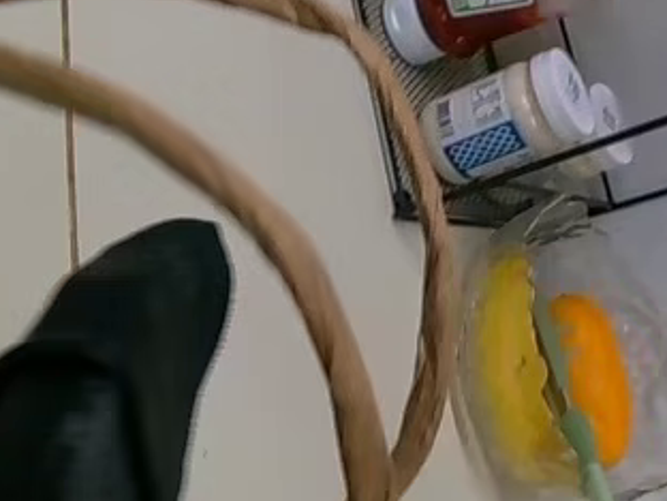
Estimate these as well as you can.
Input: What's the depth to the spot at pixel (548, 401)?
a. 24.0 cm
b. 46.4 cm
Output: b. 46.4 cm
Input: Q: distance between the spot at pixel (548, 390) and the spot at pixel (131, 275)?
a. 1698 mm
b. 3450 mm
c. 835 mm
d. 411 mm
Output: d. 411 mm
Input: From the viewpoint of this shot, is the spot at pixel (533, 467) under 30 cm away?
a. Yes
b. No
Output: b. No
